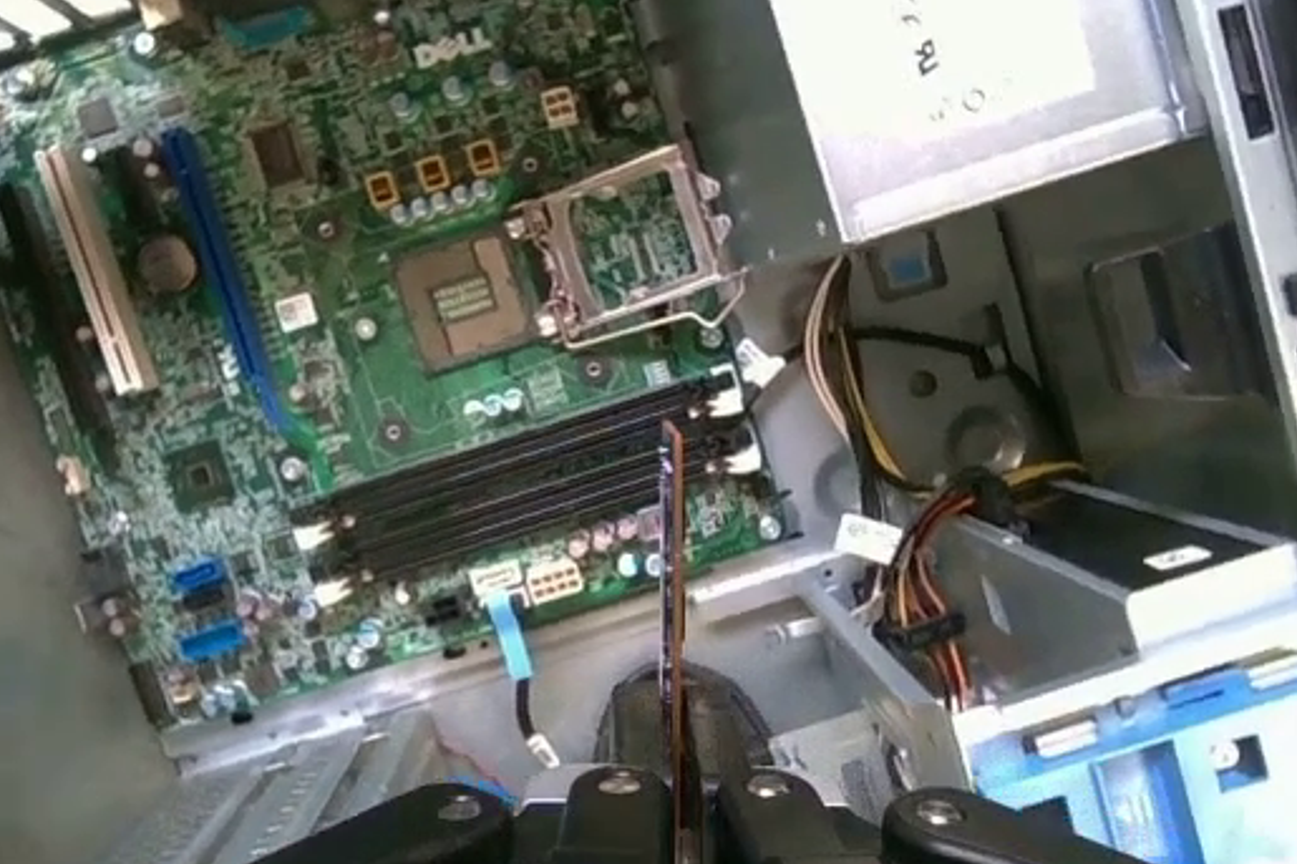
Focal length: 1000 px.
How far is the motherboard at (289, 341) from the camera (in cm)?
35.4
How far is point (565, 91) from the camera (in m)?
0.34
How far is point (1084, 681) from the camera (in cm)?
21.5
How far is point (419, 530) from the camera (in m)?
0.36
